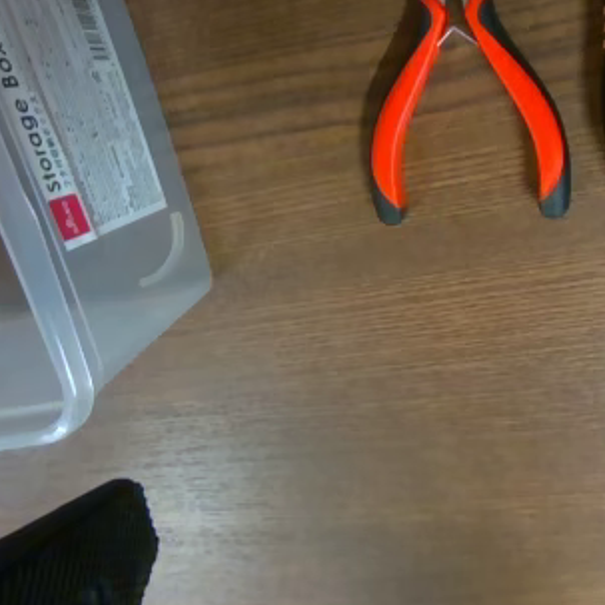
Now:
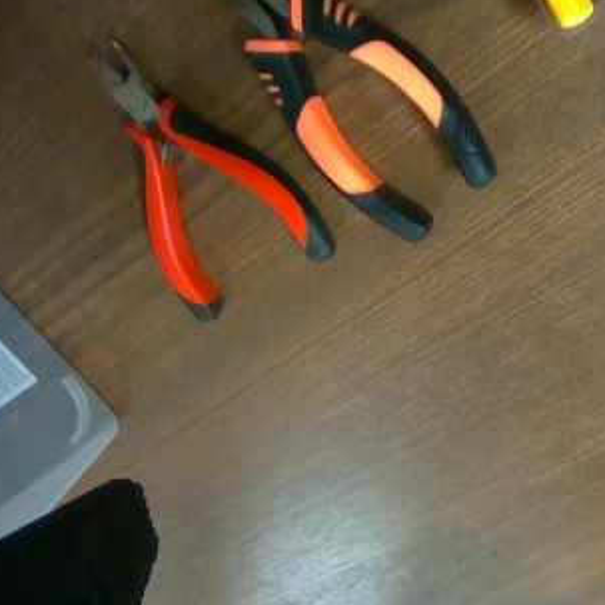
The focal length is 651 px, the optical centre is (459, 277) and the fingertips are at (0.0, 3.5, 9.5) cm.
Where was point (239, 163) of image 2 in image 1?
[526, 83]
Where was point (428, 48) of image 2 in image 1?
out of view
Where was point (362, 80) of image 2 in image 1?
out of view
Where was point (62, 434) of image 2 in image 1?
[143, 270]
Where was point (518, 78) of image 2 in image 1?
out of view
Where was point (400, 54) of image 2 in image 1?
out of view
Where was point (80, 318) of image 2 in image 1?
[230, 158]
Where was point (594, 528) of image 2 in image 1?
out of view
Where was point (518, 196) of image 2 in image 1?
out of view
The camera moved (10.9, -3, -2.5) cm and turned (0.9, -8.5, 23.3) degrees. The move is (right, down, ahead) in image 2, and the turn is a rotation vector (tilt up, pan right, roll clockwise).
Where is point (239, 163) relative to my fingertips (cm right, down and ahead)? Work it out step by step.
Same point in image 1: (526, 83)
Lens distortion: small
Corrected for the turn = (526, 83) rotated by (-0.9, 8.5, -23.3) degrees = (540, 60)
Shift in x = 540 - 239 = 301 px
Pixels from centre = 540 - 459 = 81 px
Depth = (focal length * move right - pixels from centre * move ahead) / shift = (651 * 10.9 - 81 * (-2.5)) / 301 = (7095.9 - (-202.5)) / 301 = 7298.4 / 301 = 24.2 cm
Right of the camera = (x - centre x) * depth / focal length = (239 - 459) * 24.2 / 651 = -8.2 cm
Down from the camera = (y - centre y) * depth / focal length = (163 - 277) * 24.2 / 651 = -4.2 cm
Offset = (right, down, depth) - fingertips = (-8.2, -4.2, 24.2) - (0.0, 3.5, 9.5) = (-8.2, -7.7, 14.7) cm
Between the fingers? no
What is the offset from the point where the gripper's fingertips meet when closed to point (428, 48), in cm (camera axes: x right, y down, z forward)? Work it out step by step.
Same point in image 1: out of view, so can't triangulate
Depth by eye: about 22.7 cm
Right of the camera = (x - centre x) * depth / focal length = (428 - 459) * 22.7 / 651 = -1.1 cm
Down from the camera = (y - centre y) * depth / focal length = (48 - 277) * 22.7 / 651 = -8.0 cm
Offset = (right, down, depth) - fingertips = (-1.1, -8.0, 22.7) - (0.0, 3.5, 9.5) = (-1.1, -11.5, 13.2) cm
Between the fingers? no
